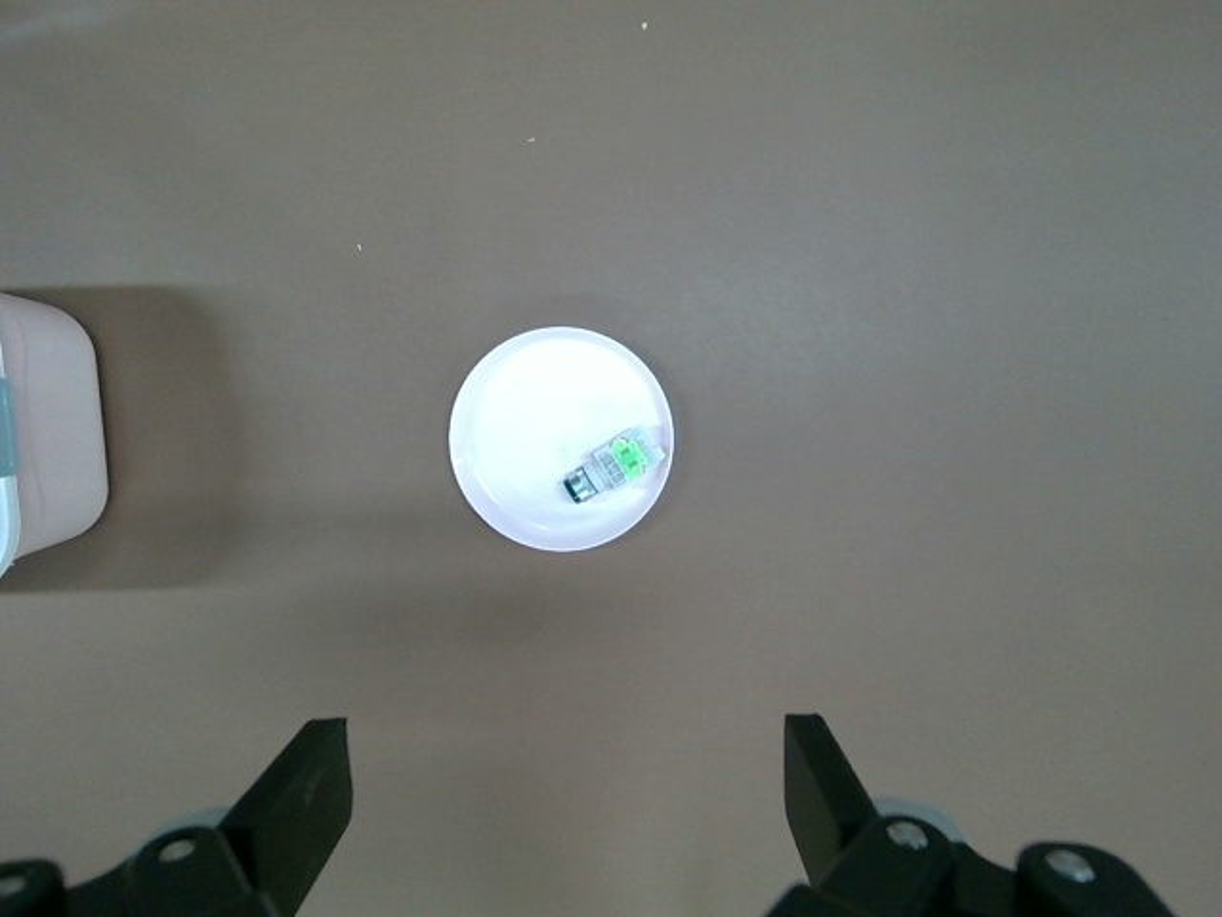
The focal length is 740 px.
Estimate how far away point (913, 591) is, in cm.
63.2
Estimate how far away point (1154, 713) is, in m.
0.640
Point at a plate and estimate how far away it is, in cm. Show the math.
Position in the image: (554, 392)
Opposite edges: (449, 439), (673, 439)
Apparent size = 673 - 449 = 224 px
True size ~ 18.4 cm
Depth = focal length * true size / apparent size = 740 * 18.4 / 224 = 60.8 cm
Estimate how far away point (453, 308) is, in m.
0.614
